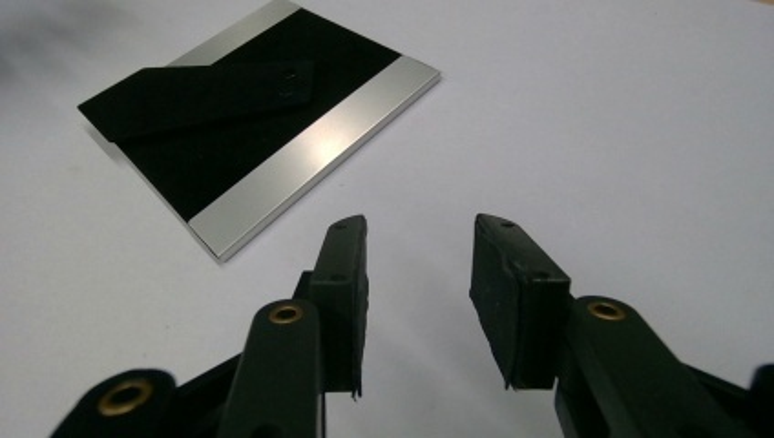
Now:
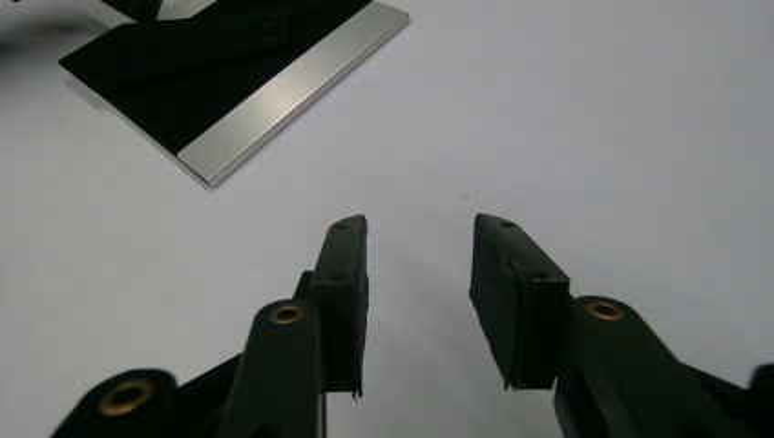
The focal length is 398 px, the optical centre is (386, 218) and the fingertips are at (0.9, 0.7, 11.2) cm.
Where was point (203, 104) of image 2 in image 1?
[219, 165]
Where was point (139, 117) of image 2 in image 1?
[154, 175]
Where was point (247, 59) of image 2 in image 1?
[267, 116]
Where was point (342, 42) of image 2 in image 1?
[367, 102]
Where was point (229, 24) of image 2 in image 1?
[250, 75]
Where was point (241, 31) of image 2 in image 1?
[263, 85]
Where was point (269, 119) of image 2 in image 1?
[286, 188]
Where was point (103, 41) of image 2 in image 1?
[122, 86]
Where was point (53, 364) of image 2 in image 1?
out of view
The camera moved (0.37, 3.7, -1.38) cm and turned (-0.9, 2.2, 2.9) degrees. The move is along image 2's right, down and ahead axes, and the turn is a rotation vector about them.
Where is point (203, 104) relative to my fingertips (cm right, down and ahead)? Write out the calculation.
Match in image 1: (219, 165)
Lens distortion: small
Corrected for the turn = (219, 165) rotated by (0.9, -2.2, -2.9) degrees = (198, 167)
Parallax in y = 167 - 104 = 63 px
Pixels from centre = 167 - 218 = -51 px
Depth = (focal length * move down - pixels from centre * move ahead) / parallax = (398 * 3.7 - (-51) * (-1.38)) / 63 = (1472.6 - 70.38) / 63 = 1402.22 / 63 = 22.3 cm
Right of the camera = (x - centre x) * depth / focal length = (203 - 386) * 22.3 / 398 = -10.3 cm
Down from the camera = (y - centre y) * depth / focal length = (104 - 218) * 22.3 / 398 = -6.4 cm
Offset = (right, down, depth) - fingertips = (-10.3, -6.4, 22.3) - (0.9, 0.7, 11.2) = (-11.2, -7.1, 11.1) cm
If I closed now, would that point be between the fingertips? no
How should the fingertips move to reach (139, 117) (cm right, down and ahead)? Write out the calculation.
Match in image 1: (154, 175)
Lens distortion: small
Corrected for the turn = (154, 175) rotated by (0.9, -2.2, -2.9) degrees = (131, 180)
Parallax in y = 180 - 117 = 63 px
Pixels from centre = 180 - 218 = -38 px
Depth = (focal length * move down - pixels from centre * move ahead) / parallax = (398 * 3.7 - (-38) * (-1.38)) / 63 = (1472.6 - 52.44) / 63 = 1420.16 / 63 = 22.5 cm
Right of the camera ~ -14.1 cm
Down from the camera ~ -5.8 cm
Offset = (right, down, depth) - fingertips = (-14.1, -5.8, 22.5) - (0.9, 0.7, 11.2) = (-15.0, -6.5, 11.3) cm
If I closed now, would that point be between the fingertips? no
